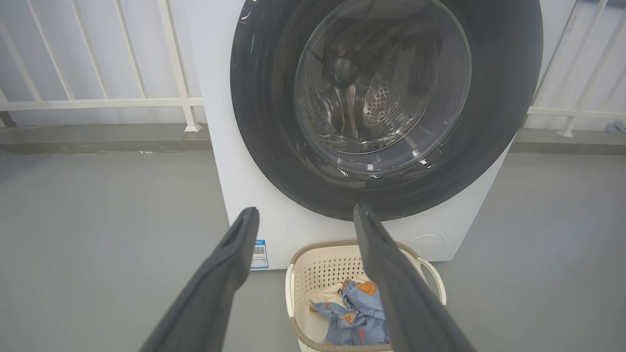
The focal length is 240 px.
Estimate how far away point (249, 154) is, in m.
0.433
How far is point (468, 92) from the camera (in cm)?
39.3
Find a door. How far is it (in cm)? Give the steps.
Position in the image: (504, 98)
Edge pixels: (234, 110), (526, 110)
Size in pixels = 526 - 234 = 292 px
Physical size ≈ 46.1 cm
Distance = focal length * physical size / size in pixels = 240 * 46.1 / 292 = 37.9 cm
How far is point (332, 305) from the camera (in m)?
0.498
